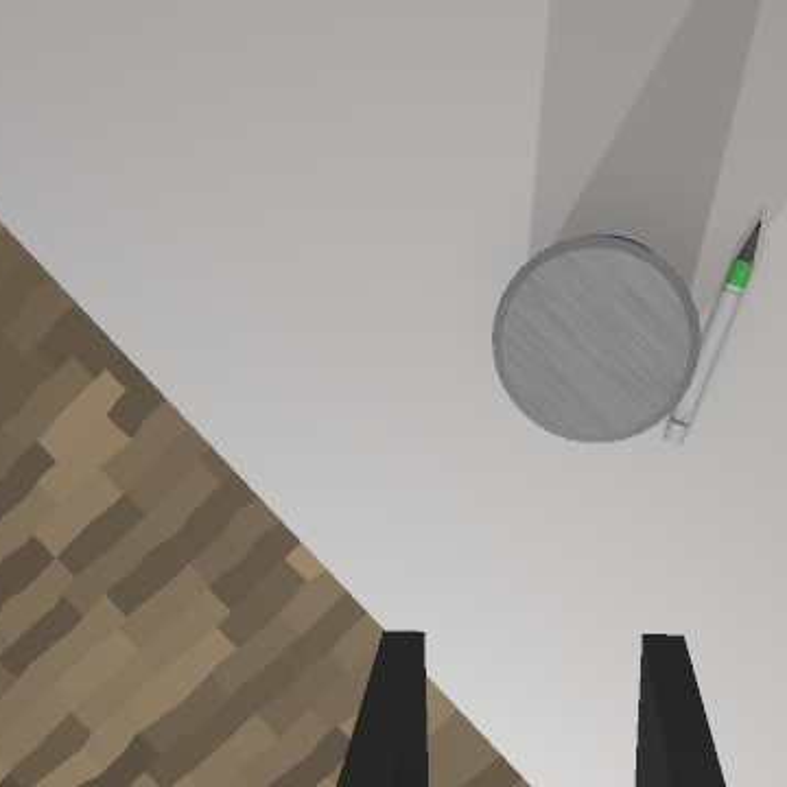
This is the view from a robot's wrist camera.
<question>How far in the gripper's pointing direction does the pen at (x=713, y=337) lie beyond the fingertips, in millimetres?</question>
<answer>335</answer>
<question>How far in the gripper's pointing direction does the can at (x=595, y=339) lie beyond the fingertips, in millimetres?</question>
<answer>241</answer>
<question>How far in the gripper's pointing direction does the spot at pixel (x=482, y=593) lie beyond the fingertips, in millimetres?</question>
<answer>339</answer>
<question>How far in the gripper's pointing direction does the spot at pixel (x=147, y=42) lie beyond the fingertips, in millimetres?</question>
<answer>384</answer>
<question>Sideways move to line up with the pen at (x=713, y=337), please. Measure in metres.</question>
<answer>0.080 right</answer>
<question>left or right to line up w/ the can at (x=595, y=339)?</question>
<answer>right</answer>
